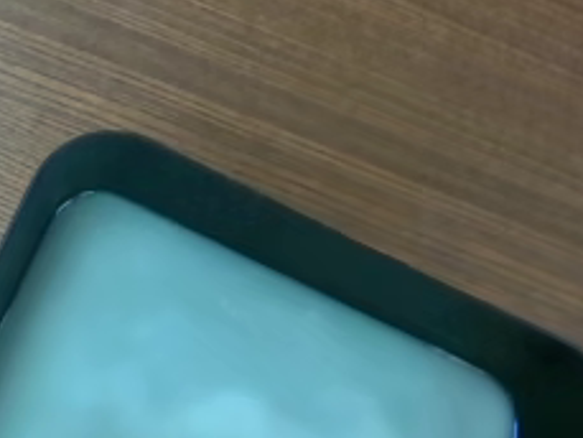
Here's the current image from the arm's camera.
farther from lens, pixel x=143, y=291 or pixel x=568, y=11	pixel x=568, y=11
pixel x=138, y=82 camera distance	29 centimeters
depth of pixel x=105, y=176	26 centimeters
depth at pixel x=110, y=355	26 centimeters
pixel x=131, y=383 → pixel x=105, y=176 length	7 centimeters
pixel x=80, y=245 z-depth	26 centimeters
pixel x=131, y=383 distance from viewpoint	26 centimeters
